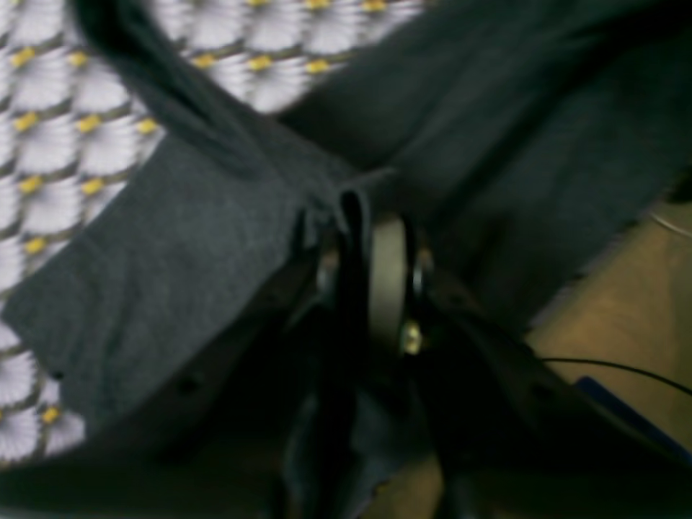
* **depth reading for the point at [636, 295] (m):** 1.029
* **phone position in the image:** No phone in view.
